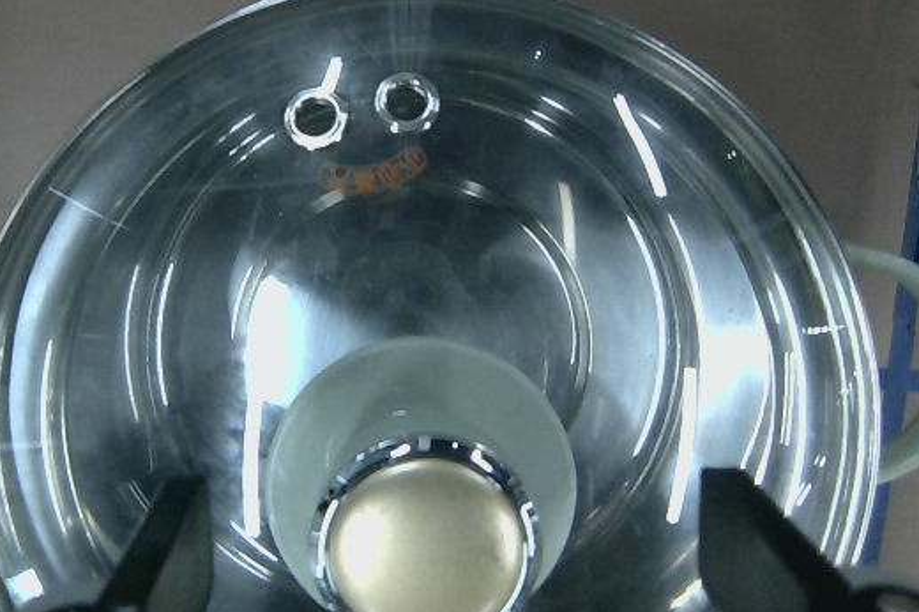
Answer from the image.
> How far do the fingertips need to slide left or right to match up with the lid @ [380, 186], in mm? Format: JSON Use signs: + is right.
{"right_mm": -15}
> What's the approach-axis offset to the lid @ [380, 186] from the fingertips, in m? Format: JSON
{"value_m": 0.109}
